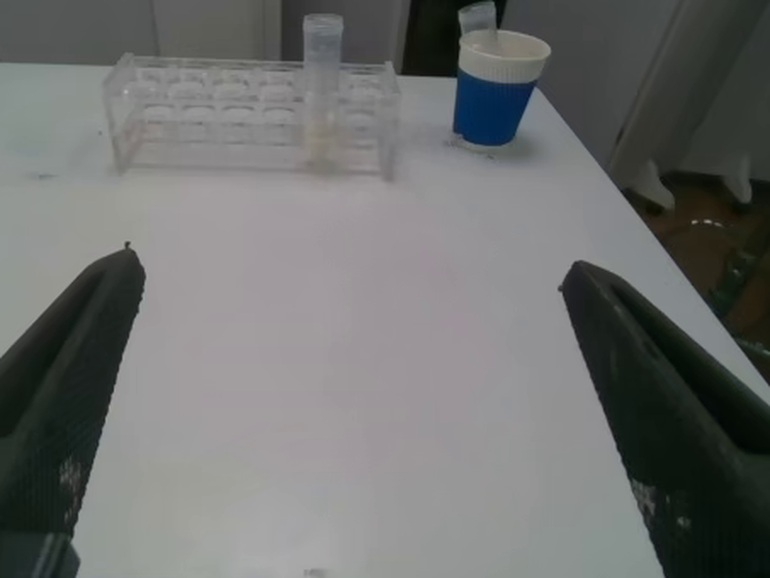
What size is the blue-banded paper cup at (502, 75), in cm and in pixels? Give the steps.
True size ~ 10.4 cm
Endpoints: (497, 145), (506, 31)
Size in pixels = sqrt((506 - 497)**2 + (145 - 31)**2) = 114 px
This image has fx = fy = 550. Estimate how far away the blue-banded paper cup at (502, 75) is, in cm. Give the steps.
Depth = focal length * true size / size in pixels = 550 * 10.4 / 114 = 50.2 cm
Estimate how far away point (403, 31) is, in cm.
115.5
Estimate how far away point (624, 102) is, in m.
1.50
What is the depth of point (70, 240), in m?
0.40
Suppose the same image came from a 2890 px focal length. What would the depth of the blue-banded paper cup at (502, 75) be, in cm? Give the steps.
Depth = focal length * true size / size in pixels = 2890 * 10.4 / 114 = 263.6 cm
